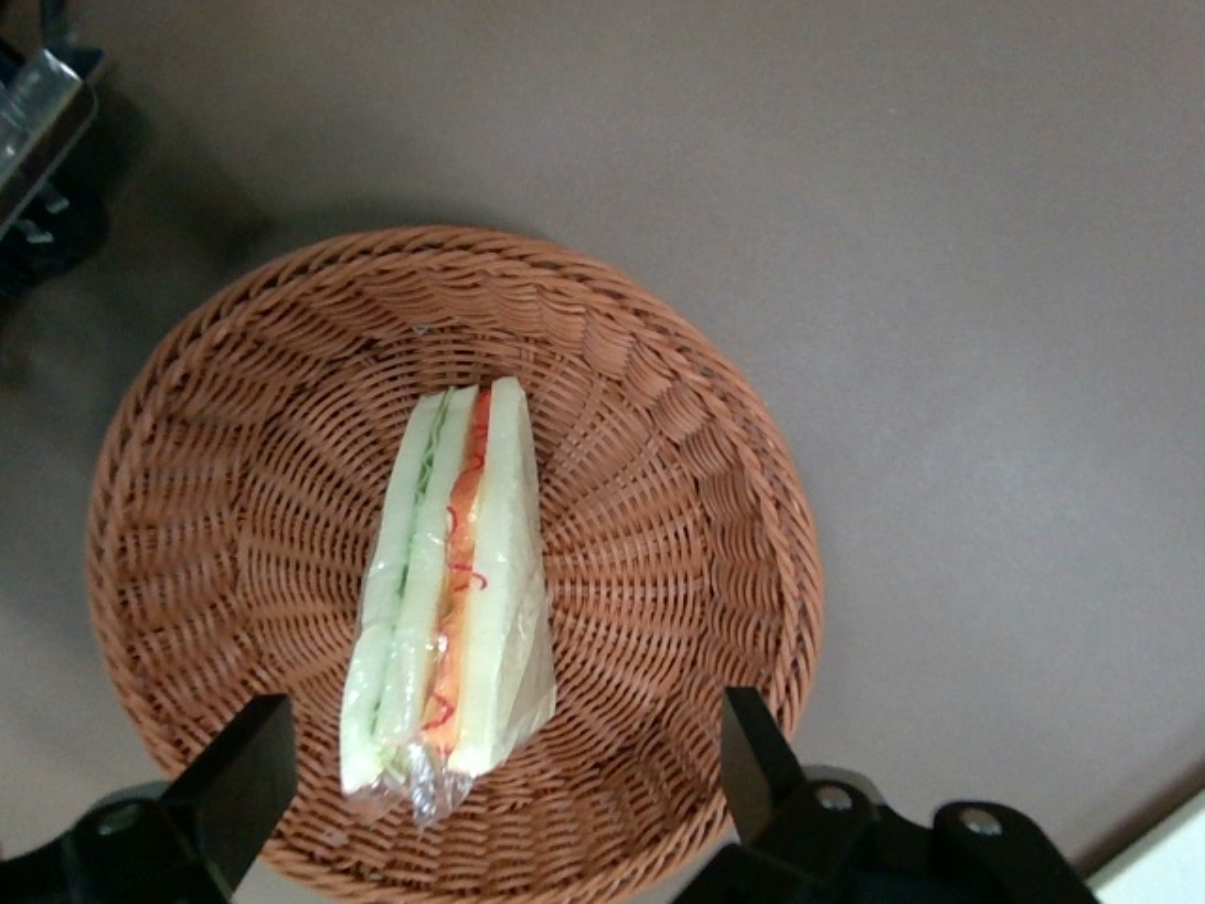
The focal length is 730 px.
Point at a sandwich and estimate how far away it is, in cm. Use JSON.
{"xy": [454, 586], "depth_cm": 24.1}
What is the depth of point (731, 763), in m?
0.139
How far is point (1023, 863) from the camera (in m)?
0.090
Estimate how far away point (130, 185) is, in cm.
31.0
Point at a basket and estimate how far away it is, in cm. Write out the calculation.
Pixel: (697, 473)
Endpoints: (87, 564), (819, 564)
Size in pixels = 819 − 87 = 732 px
Actual size ≈ 28.9 cm
Depth = focal length × actual size ÷ size in pixels = 730 × 28.9 ÷ 732 = 28.8 cm
